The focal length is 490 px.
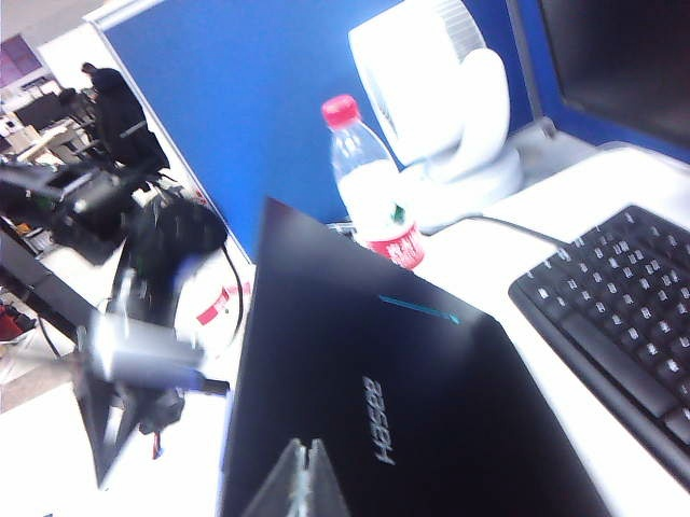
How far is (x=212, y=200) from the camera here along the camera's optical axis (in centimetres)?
83.0

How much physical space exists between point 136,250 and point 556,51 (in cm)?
39.9

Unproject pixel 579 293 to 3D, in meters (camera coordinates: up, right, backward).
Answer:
(-0.031, 0.194, -0.418)

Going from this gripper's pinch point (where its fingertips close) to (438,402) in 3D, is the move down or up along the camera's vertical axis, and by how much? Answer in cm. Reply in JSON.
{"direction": "down", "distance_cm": 4.2}

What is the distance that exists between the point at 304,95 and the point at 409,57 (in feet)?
0.63

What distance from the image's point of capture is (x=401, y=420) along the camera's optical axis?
0.23m

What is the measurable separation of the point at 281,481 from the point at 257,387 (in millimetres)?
106

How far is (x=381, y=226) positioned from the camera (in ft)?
1.61

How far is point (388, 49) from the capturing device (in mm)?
631

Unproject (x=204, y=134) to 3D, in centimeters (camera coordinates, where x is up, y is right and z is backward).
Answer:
(19.3, -23.1, -77.4)

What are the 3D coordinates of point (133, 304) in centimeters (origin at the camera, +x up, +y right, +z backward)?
(-3.8, -17.5, -39.5)

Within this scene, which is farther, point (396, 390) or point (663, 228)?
point (663, 228)

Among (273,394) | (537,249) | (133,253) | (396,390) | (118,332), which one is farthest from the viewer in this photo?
(537,249)

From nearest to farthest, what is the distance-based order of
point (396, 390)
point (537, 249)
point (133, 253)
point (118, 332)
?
point (396, 390), point (118, 332), point (133, 253), point (537, 249)

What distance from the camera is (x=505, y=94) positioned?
0.61m

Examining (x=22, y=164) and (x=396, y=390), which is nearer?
(x=396, y=390)

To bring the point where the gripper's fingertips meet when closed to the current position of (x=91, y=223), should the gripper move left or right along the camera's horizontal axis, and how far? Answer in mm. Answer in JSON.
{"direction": "left", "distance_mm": 203}

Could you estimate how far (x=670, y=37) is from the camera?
30.4 centimetres

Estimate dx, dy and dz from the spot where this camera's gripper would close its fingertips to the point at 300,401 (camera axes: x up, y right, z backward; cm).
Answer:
(-2.1, -1.1, -10.1)

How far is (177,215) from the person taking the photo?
0.39 meters

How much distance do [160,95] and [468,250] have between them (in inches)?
20.28

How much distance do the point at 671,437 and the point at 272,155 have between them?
0.65m

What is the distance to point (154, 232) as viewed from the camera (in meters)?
0.38

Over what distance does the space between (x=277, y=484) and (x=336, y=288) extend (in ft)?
0.69

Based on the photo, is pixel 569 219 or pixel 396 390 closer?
pixel 396 390

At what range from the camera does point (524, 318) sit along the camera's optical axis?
44.7 centimetres

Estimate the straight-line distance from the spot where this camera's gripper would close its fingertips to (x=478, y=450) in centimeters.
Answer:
18.8
